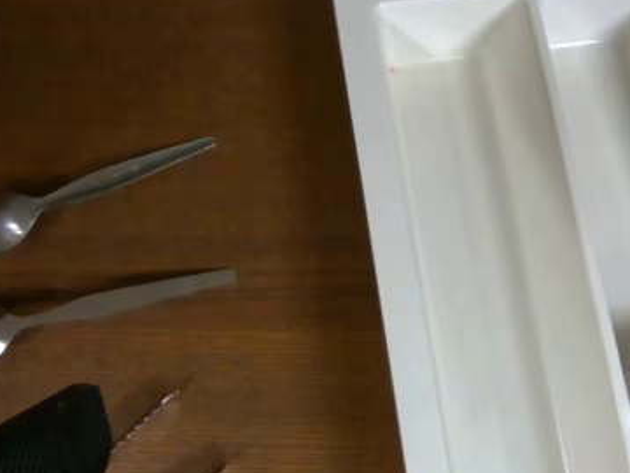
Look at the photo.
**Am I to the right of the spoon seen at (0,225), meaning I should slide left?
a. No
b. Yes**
b

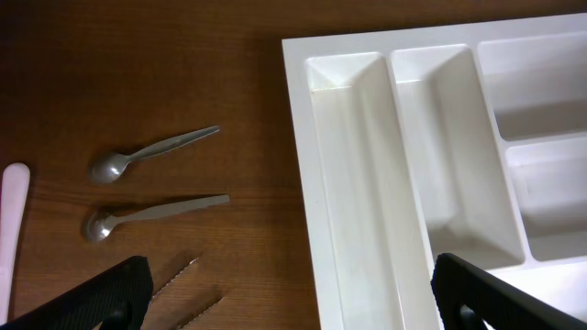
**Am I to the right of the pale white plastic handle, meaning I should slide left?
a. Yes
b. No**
a

